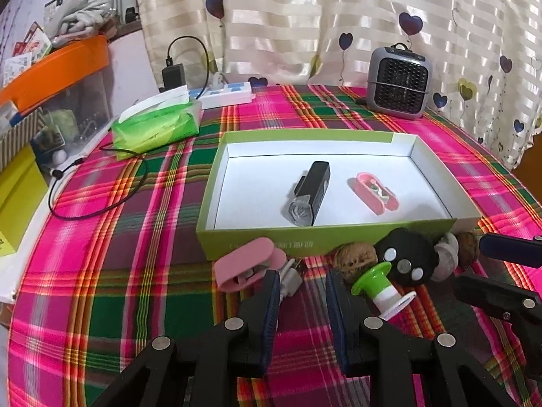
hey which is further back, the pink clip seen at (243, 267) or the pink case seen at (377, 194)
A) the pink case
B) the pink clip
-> A) the pink case
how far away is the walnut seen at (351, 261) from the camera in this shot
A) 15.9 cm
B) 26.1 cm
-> A) 15.9 cm
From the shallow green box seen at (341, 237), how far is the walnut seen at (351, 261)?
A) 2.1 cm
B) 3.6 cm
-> A) 2.1 cm
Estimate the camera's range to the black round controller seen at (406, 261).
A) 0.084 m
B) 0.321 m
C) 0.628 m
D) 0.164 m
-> D) 0.164 m
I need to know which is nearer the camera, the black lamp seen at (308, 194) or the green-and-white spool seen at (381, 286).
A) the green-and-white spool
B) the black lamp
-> A) the green-and-white spool
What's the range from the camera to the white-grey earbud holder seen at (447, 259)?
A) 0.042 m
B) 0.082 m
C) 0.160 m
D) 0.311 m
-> C) 0.160 m
